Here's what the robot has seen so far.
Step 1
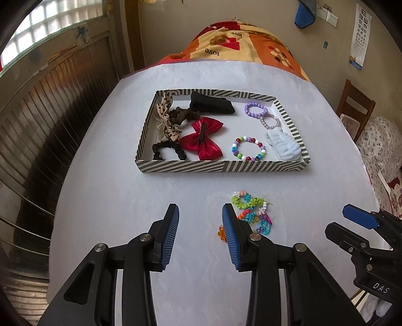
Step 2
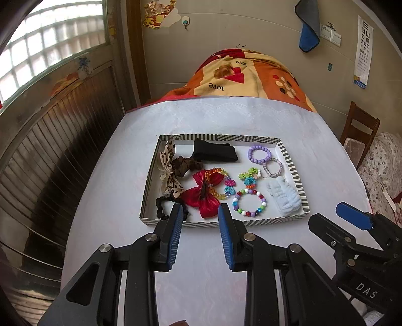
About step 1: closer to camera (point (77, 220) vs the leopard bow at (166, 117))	point (77, 220)
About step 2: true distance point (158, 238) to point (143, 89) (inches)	33.1
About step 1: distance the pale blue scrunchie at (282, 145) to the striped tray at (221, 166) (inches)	5.4
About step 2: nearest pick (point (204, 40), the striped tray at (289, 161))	striped tray at (289, 161)
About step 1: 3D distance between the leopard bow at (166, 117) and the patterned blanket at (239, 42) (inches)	18.4
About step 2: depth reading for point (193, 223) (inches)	9.6
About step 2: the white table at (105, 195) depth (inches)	11.9
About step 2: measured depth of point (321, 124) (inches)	17.9
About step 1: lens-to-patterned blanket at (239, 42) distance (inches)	17.5
